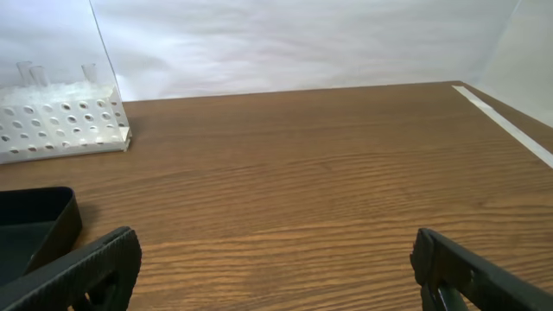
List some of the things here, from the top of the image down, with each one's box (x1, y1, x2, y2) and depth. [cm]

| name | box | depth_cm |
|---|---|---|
| clear test tube | [16, 61, 34, 86] | 51.5 |
| white test tube rack | [0, 61, 131, 163] | 38.0 |
| clear test tube | [81, 63, 98, 84] | 53.3 |
| clear test tube | [30, 66, 50, 87] | 52.5 |
| black tray | [0, 187, 82, 287] | 30.4 |

